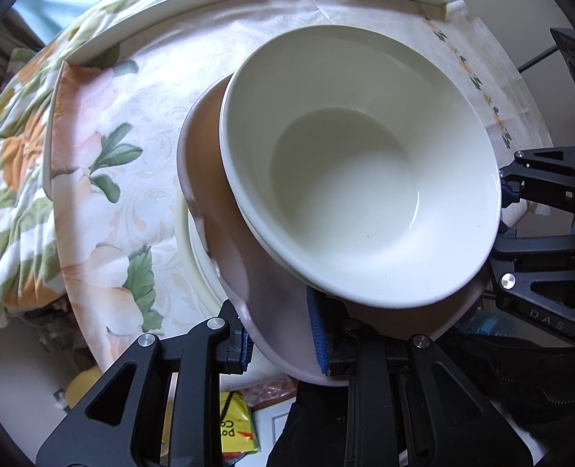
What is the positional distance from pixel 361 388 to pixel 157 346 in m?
0.07

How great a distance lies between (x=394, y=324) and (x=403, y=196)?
0.210 ft

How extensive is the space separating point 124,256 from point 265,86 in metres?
0.16

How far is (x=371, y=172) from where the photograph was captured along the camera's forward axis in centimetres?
10.9

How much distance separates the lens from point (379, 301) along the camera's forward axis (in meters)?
0.06

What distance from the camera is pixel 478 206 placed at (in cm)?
7.3

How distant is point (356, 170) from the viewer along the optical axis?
0.358 ft

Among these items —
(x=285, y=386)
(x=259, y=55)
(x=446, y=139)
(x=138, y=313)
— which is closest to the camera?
(x=259, y=55)

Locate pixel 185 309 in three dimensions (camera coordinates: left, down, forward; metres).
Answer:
(0.075, 0.057, 0.154)

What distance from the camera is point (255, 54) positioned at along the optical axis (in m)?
0.07

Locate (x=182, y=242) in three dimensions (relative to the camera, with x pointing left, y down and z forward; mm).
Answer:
(76, 7, 157)

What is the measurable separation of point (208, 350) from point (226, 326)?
0.01m

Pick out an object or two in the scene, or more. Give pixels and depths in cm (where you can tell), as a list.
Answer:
- flowered cloth [9,142]
- white plate [194,248]: 15.6 cm
- pink wavy-edged plate [224,232]: 7.6 cm
- yellow snack packet [239,428]

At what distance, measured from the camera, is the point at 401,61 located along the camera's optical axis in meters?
0.08

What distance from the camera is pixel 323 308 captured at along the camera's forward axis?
3.44 inches

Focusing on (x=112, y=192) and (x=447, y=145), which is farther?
(x=112, y=192)

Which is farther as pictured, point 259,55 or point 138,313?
point 138,313

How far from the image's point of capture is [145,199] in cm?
15.6
